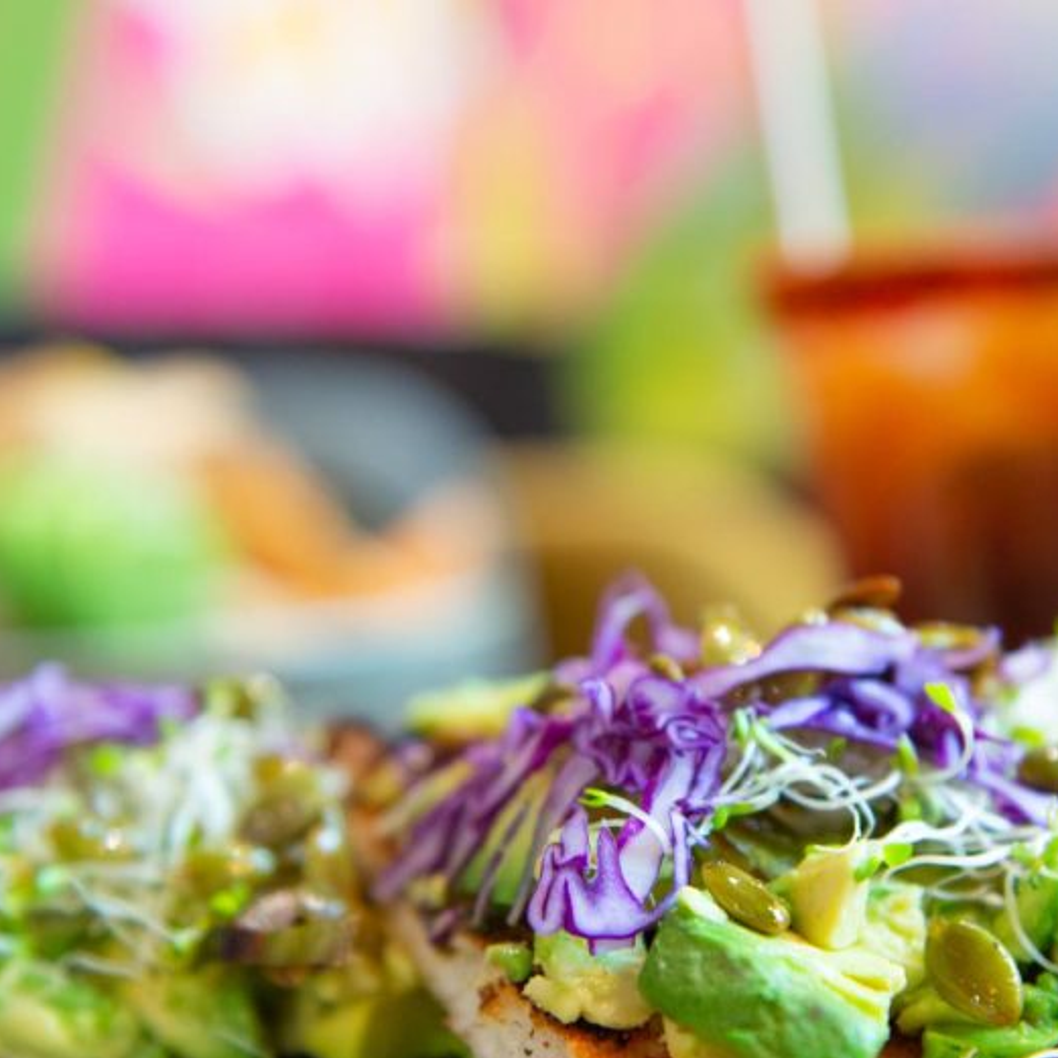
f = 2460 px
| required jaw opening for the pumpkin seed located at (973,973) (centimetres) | 1 |
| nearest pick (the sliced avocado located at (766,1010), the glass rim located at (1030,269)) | sliced avocado |
